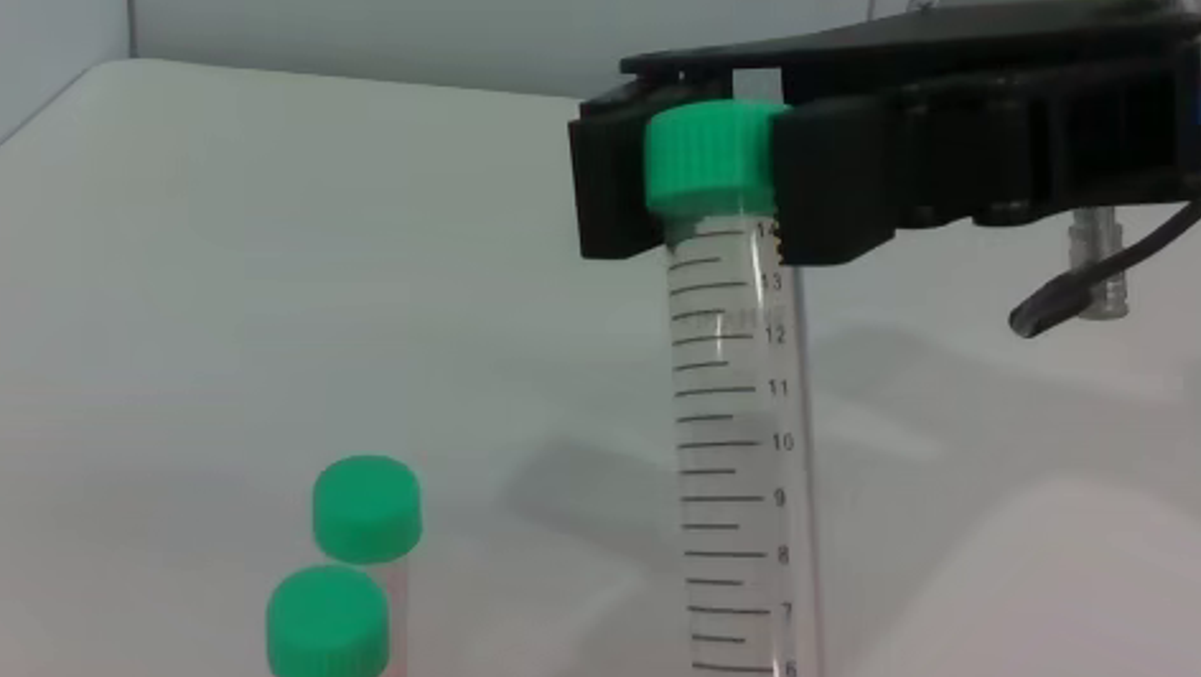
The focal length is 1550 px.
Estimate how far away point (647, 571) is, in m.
0.461
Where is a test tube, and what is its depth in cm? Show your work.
Position in the image: (332, 612)
Edges: (273, 670), (382, 670)
Span in pixels = 382 − 273 = 109 px
Real span ≈ 1.9 cm
Depth = focal length × real span / span in pixels = 1550 × 1.9 / 109 = 27.0 cm
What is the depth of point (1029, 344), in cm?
58.8
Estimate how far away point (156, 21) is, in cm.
86.8
